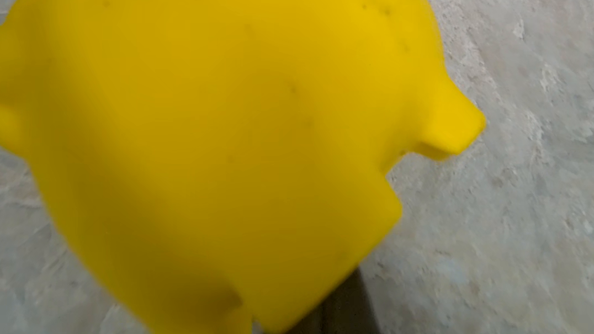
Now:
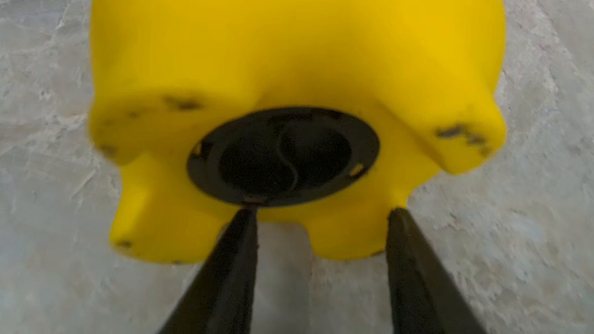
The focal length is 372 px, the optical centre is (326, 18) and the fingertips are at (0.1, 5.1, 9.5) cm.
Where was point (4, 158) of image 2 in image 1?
out of view
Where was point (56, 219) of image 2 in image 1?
out of view
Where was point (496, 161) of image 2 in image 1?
[423, 201]
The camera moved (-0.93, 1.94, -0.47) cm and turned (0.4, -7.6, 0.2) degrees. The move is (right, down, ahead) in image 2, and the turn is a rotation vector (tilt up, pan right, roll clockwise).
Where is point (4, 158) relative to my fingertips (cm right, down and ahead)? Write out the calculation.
Same point in image 1: out of view, so can't triangulate
Estimated depth: about 12.2 cm
Right of the camera: about -10.6 cm
Down from the camera: about 4.3 cm
Offset = (right, down, depth) - fingertips = (-10.6, 4.3, 12.2) - (0.1, 5.1, 9.5) = (-10.7, -0.8, 2.7) cm
If I closed now, would that point be between the fingertips? no
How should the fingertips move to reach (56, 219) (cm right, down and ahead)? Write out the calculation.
Same point in image 1: out of view, so can't triangulate
Estimated depth: about 11.6 cm
Right of the camera: about -8.4 cm
Down from the camera: about 5.9 cm
Offset = (right, down, depth) - fingertips = (-8.4, 5.9, 11.6) - (0.1, 5.1, 9.5) = (-8.5, 0.8, 2.1) cm
If I closed now, would that point be between the fingertips? no
